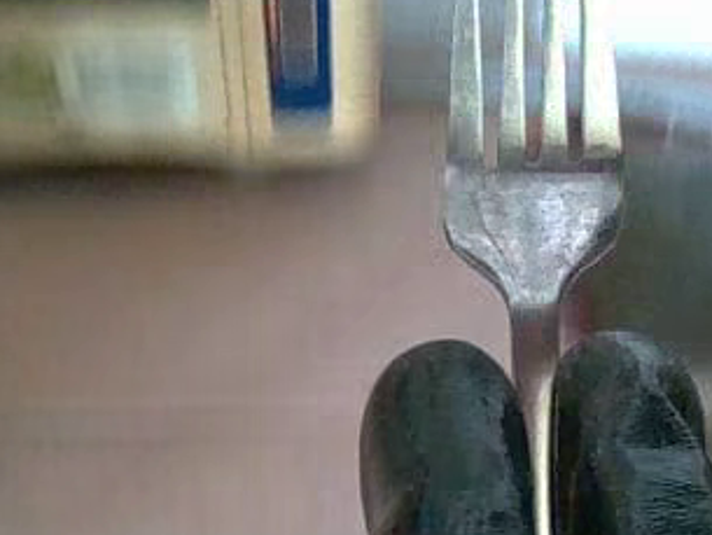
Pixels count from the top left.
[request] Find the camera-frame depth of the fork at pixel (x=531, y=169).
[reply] 122 mm
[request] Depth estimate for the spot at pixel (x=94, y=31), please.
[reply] 278 mm
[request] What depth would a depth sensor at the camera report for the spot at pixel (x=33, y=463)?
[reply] 224 mm
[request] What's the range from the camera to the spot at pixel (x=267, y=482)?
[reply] 217 mm
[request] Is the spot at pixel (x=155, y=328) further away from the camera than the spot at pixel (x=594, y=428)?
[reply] yes
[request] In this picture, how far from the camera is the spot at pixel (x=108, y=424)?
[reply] 234 mm
